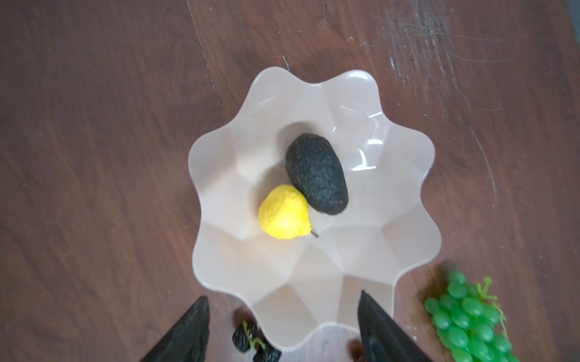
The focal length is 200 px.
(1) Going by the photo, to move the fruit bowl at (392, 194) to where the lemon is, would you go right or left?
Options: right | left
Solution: left
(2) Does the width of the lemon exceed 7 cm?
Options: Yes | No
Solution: No
